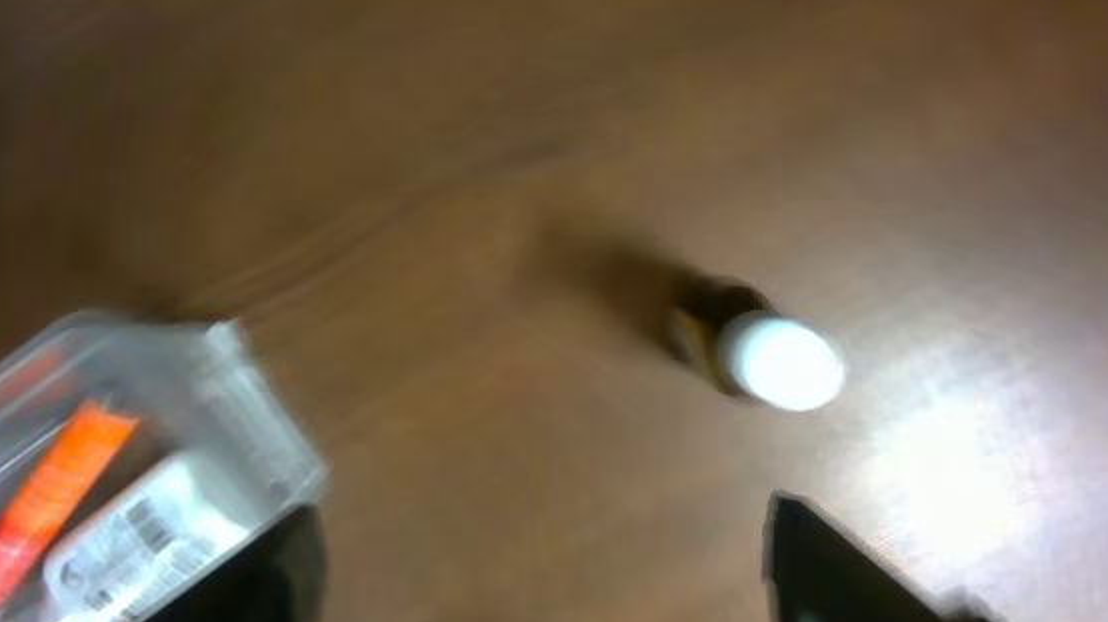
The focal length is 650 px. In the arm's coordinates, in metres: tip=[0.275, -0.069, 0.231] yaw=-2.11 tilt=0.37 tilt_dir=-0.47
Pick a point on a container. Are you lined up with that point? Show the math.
Container: at (177, 371)
Going straight down, the gripper lands at: (534, 340)
Error right in the picture: about -0.145 m
Error up in the picture: about -0.004 m
Picture right, in the arm's axes = (cos(yaw), sin(yaw)) = (cos(-2.11), sin(-2.11)) = (-0.513, -0.858)
Picture up, in the arm's axes = (-sin(yaw), cos(yaw)) = (0.858, -0.513)
Move = error right * picture right + error up * picture up = -0.145 * (-0.513, -0.858) + (-0.004) * (0.858, -0.513) = (0.071, 0.126) m
Target = tip + move = (0.275, -0.069) + (0.071, 0.126) = (0.346, 0.057) m
Distance to move = sqrt(0.071^2 + 0.126^2) = 0.145 m
Lined up (within 0.02 m)? 0.145 >= 0.02, so no
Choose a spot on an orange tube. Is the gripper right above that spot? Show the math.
Orange tube: at (97, 431)
Going straight down, the gripper lands at: (534, 340)
Error right in the picture: about -0.217 m
Error up in the picture: about -0.044 m
Picture right, in the arm's axes = (cos(yaw), sin(yaw)) = (cos(-2.11), sin(-2.11)) = (-0.513, -0.858)
Picture up, in the arm's axes = (-sin(yaw), cos(yaw)) = (0.858, -0.513)
Move = error right * picture right + error up * picture up = -0.217 * (-0.513, -0.858) + (-0.044) * (0.858, -0.513) = (0.074, 0.209) m
Target = tip + move = (0.275, -0.069) + (0.074, 0.209) = (0.349, 0.140) m
Distance to move = sqrt(0.074^2 + 0.209^2) = 0.222 m
Lined up (within 0.02 m)? 0.222 >= 0.02, so no
